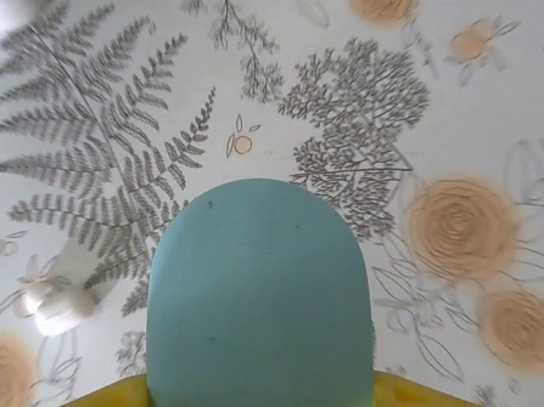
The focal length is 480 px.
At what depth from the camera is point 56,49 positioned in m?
0.209

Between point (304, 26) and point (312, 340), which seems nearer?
point (312, 340)

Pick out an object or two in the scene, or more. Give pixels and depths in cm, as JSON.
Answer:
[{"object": "tiny white earbud", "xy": [56, 304], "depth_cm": 17.2}, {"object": "counter", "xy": [493, 88], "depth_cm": 19.8}, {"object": "bench", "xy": [542, 111], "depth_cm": 19.5}, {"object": "blue case", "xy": [256, 343], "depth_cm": 7.9}]

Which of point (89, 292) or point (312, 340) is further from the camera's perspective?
point (89, 292)

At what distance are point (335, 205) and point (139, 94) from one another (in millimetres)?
95

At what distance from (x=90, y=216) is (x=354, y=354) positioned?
0.142 m

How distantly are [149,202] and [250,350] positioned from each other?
0.407ft

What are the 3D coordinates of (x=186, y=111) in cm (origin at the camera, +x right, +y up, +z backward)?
(-3.6, 3.9, -20.0)

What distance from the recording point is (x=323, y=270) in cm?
8.3

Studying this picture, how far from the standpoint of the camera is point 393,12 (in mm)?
207

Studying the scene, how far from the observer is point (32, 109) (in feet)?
0.664

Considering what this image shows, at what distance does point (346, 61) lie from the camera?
7.97 inches

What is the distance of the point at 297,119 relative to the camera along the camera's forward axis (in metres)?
0.197

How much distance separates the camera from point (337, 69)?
0.202 meters

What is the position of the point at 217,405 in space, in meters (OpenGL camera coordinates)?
(-0.009, -0.034, -0.078)

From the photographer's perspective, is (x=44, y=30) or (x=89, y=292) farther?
(x=44, y=30)

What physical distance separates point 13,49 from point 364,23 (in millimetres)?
155

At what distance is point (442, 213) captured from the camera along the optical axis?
18.7cm
